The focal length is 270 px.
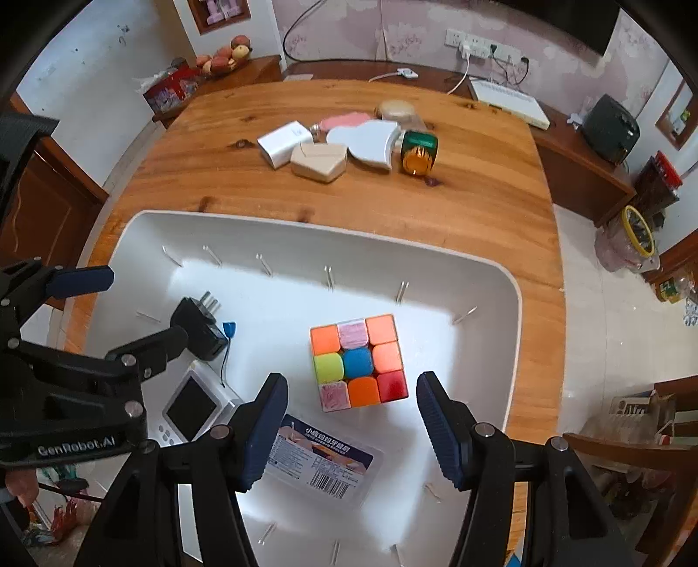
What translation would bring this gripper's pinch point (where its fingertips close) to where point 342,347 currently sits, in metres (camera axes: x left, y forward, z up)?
(0.008, 0.031, 0.013)

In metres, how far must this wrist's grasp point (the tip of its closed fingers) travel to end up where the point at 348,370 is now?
0.027

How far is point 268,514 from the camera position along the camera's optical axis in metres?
0.174

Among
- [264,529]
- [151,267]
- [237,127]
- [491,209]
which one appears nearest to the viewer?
[264,529]

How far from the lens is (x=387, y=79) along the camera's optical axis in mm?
754

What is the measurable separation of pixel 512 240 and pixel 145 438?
1.017 feet

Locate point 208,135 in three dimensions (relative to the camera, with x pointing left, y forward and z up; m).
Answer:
(0.221, 0.306, 0.264)

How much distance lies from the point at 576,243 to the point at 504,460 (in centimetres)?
136.9

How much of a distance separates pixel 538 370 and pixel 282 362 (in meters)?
0.226

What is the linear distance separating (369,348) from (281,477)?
11.2 centimetres

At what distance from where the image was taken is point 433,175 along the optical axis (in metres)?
0.259

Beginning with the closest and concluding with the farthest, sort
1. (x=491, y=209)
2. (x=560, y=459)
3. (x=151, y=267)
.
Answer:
(x=560, y=459) → (x=151, y=267) → (x=491, y=209)

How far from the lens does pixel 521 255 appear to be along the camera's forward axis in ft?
0.753

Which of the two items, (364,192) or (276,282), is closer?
(276,282)

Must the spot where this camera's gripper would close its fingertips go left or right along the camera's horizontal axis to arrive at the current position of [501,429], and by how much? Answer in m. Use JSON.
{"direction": "right", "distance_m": 0.076}

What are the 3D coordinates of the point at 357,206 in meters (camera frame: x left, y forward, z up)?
(-0.004, 0.249, 0.099)

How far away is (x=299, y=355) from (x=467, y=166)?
0.901 ft

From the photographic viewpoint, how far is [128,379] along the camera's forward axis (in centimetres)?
7.3

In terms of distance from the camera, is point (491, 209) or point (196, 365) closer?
point (196, 365)

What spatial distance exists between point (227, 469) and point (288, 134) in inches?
12.32

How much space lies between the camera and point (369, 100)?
0.306 meters

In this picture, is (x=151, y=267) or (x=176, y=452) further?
(x=151, y=267)

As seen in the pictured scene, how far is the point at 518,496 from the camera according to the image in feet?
0.541

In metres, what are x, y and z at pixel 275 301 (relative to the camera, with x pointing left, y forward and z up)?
(0.066, 0.224, 0.006)

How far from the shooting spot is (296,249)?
0.586 ft

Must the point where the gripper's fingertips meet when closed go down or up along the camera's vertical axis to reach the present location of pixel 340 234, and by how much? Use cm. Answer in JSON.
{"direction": "up", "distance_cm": 7.8}

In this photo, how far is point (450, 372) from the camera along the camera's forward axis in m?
0.200
